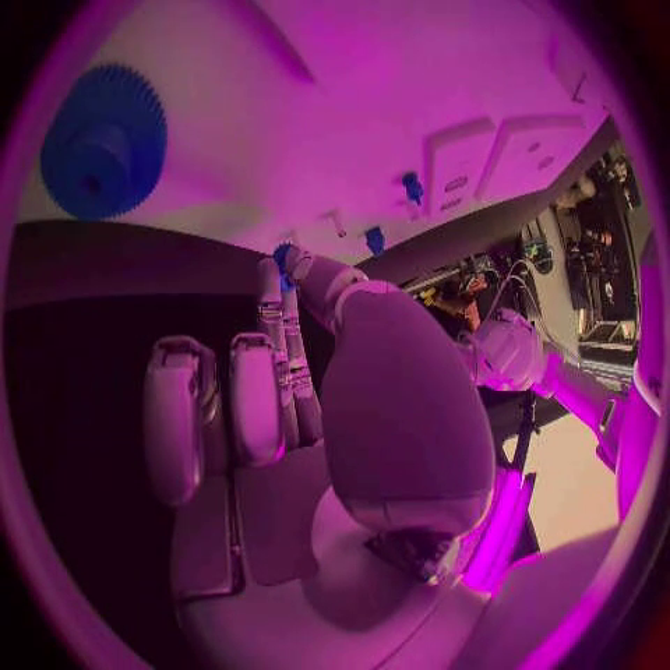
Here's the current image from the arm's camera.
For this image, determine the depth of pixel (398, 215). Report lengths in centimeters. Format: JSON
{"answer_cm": 18.4}

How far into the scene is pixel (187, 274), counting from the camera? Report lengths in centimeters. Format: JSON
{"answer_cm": 15.9}

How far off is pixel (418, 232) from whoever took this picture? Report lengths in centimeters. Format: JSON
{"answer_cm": 23.8}

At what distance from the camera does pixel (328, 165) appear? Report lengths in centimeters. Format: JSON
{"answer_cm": 10.1}

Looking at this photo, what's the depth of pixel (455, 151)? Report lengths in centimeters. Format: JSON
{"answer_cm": 9.2}

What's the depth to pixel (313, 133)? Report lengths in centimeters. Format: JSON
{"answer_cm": 7.6}

